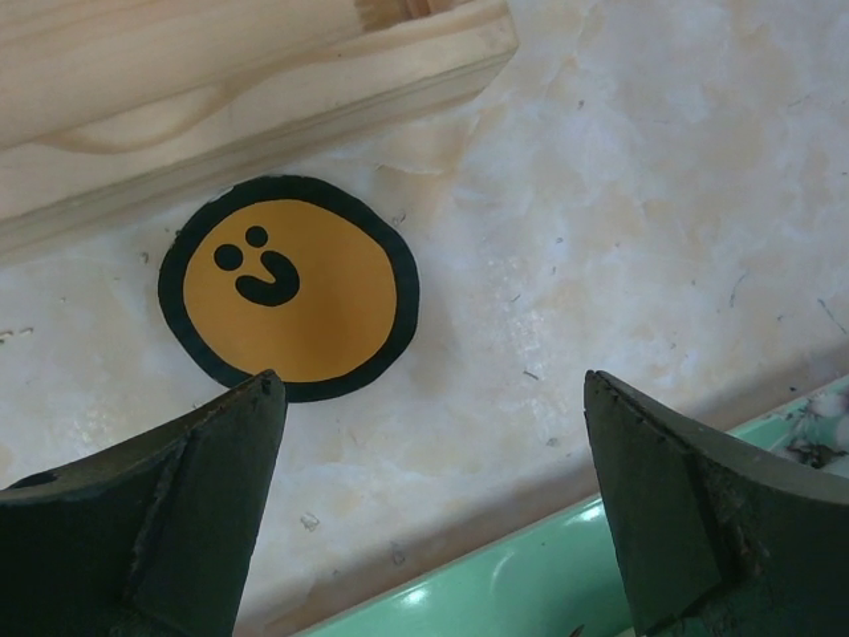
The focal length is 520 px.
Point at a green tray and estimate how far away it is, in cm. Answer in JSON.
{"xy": [547, 580], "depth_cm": 22.0}
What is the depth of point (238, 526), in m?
0.114
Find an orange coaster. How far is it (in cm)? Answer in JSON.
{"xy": [287, 279], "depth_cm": 18.8}
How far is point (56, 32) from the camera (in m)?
0.163
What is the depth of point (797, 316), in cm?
23.7
